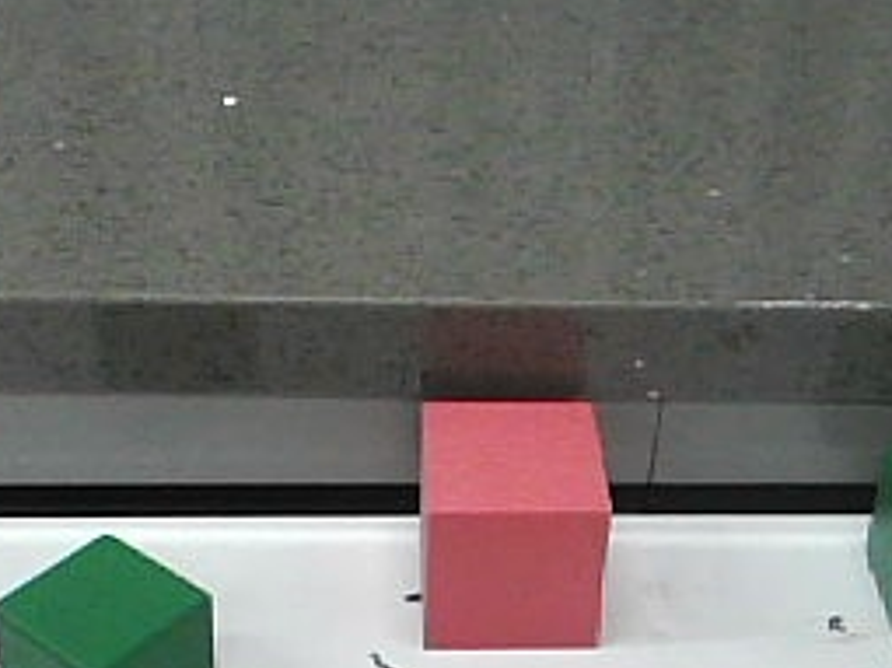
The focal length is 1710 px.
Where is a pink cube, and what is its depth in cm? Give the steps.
Position in the image: (515, 512)
Opposite edges: (517, 403), (517, 645)
Size in pixels = 645 − 403 = 242 px
Actual size ≈ 8.1 cm
Distance = focal length × actual size ÷ size in pixels = 1710 × 8.1 ÷ 242 = 57.2 cm
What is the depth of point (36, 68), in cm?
71.5
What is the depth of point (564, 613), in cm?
56.7
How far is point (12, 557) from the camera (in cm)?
60.5
